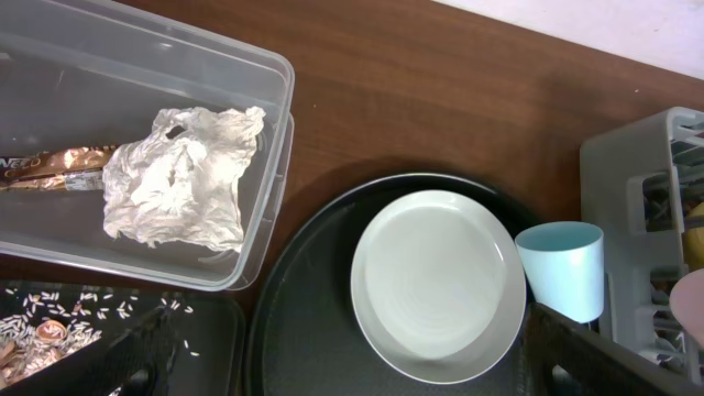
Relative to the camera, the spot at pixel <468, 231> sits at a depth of 390 millimetres.
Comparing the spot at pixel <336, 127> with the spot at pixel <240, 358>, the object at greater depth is the spot at pixel <336, 127>.
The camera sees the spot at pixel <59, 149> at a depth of 321 millimetres.
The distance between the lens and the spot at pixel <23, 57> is 332 millimetres.
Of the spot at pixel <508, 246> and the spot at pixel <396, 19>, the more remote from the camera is the spot at pixel <396, 19>.
